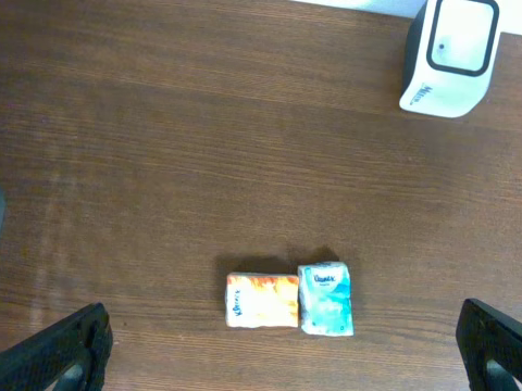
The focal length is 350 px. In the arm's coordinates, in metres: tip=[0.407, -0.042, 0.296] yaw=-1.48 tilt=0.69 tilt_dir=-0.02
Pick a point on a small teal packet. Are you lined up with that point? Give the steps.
Small teal packet: at (325, 280)
Going straight down, the gripper lands at: (261, 289)
Gap right in the image ~ 0.066 m
Gap up in the image ~ 0.009 m
Image right, in the arm's axes = (cos(yaw), sin(yaw)) = (cos(-1.48), sin(-1.48)) = (0.091, -0.996)
Image up, in the arm's axes = (-sin(yaw), cos(yaw)) = (0.996, 0.091)
Move = gap right * image right + gap up * image up = 0.066 * (0.091, -0.996) + 0.009 * (0.996, 0.091) = (0.015, -0.065) m
New position = tip + move = (0.407, -0.042) + (0.015, -0.065) = (0.422, -0.107) m
Length of the move = sqrt(0.015**2 + (-0.065)**2) = 0.067 m
Lined up (within 0.02 m)? 0.067 >= 0.02, so no
